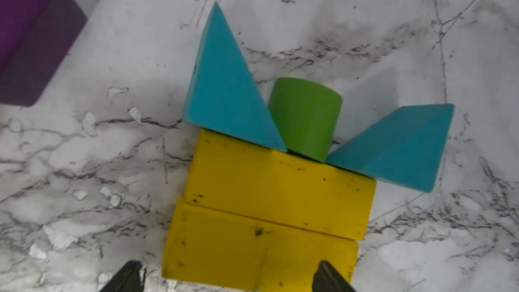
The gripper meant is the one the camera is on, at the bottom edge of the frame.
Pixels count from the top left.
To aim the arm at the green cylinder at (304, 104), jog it 3.2cm to the right and 5.0cm up.
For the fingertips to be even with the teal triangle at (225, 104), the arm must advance 2.2cm.
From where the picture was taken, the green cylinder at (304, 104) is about 11.2cm away.
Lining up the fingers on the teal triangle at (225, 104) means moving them 0.3cm to the left and 5.8cm up.
